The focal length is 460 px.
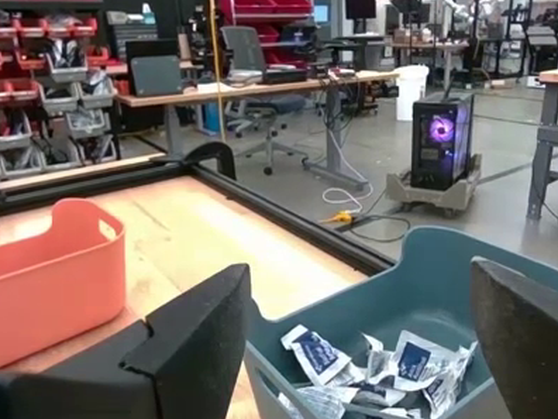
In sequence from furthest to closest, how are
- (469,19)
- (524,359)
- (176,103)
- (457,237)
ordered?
(469,19) → (176,103) → (457,237) → (524,359)

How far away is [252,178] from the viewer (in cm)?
361.4

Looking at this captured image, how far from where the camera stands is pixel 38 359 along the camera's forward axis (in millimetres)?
375

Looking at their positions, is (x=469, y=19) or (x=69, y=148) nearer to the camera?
(x=69, y=148)

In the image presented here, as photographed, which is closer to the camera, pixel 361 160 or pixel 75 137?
pixel 75 137

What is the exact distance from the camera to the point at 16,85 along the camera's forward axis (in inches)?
87.51

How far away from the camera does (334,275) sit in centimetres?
46.5

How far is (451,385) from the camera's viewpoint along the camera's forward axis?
0.941ft

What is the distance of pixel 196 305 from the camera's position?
0.081 meters

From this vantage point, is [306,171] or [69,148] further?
[306,171]

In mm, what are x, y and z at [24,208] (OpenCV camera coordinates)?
(-373, -2, 696)

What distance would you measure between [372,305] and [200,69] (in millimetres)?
3417

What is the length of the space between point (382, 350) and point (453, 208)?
256.3 centimetres

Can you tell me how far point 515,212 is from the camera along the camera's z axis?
8.821 ft

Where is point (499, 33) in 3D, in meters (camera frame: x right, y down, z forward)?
(2.590, -2.065, 5.080)

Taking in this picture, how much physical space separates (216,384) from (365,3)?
19.019 ft

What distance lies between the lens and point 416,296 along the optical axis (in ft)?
1.243

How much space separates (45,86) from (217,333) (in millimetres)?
2509

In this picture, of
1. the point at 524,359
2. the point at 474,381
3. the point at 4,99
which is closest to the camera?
the point at 524,359

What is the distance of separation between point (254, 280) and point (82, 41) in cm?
223.3

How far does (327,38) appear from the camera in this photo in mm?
5435

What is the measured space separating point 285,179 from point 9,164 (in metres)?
1.875

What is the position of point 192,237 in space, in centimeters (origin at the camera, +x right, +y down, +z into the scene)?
(-10.6, 3.5, 57.3)
